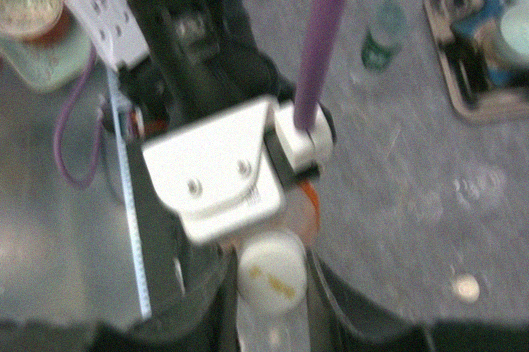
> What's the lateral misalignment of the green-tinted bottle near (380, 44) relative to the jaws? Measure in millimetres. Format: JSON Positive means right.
{"right_mm": 148}
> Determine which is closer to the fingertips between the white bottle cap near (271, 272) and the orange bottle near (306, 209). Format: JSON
{"value": "white bottle cap"}
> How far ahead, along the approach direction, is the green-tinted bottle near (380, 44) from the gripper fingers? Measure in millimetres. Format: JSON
{"value_mm": 392}
